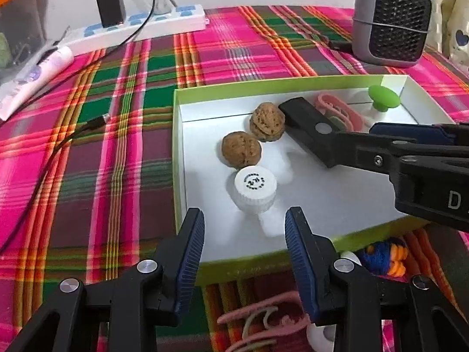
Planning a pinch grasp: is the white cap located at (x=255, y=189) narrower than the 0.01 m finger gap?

no

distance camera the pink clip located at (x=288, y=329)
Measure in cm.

10.6 cm

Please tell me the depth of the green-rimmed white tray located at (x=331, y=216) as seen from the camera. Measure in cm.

16.7 cm

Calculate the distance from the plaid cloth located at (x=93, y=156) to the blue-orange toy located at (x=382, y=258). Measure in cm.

22.9 cm

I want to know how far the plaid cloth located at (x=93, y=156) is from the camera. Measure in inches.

8.0 in

